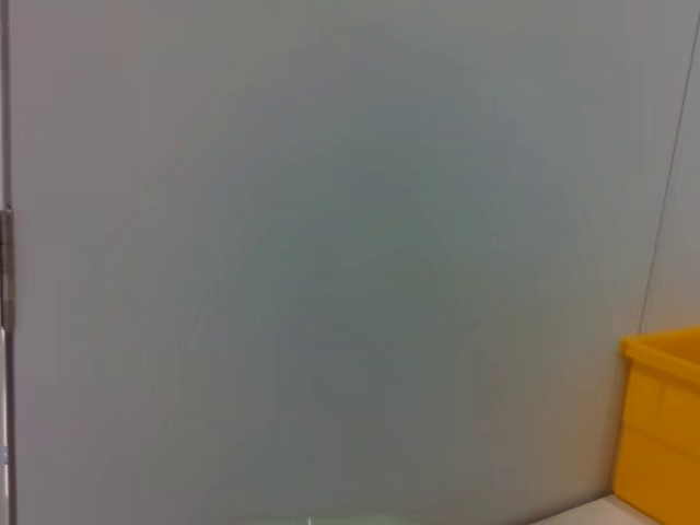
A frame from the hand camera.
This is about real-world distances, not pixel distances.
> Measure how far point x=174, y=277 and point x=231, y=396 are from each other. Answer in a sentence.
My estimate is 6.5 cm.
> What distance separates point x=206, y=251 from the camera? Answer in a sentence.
It's about 28.5 cm away.
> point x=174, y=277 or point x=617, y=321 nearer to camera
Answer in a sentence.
That's point x=174, y=277.
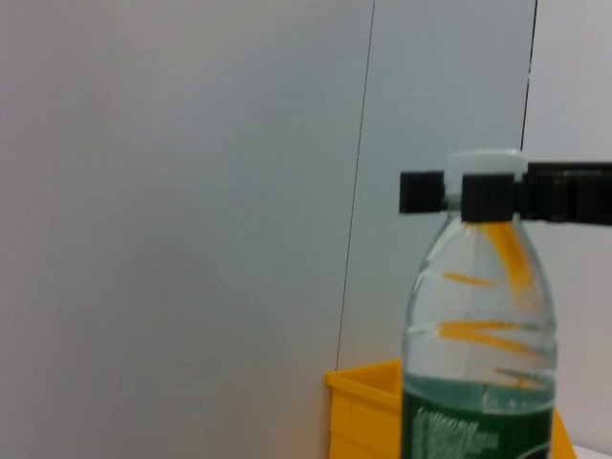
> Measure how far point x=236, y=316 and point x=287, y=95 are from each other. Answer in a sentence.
My estimate is 20.4 cm.
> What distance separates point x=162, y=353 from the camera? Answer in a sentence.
It's about 45.2 cm away.
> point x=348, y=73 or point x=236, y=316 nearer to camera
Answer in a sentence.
That's point x=236, y=316.
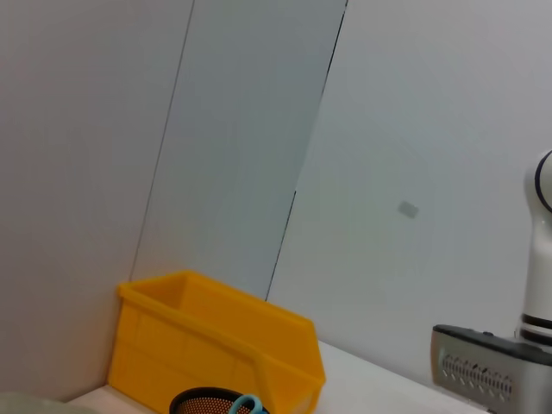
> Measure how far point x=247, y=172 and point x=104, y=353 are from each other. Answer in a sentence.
My estimate is 31.2 cm.
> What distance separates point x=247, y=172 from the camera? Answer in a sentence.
It's about 75.6 cm away.
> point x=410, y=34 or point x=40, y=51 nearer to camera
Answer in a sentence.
That's point x=40, y=51.
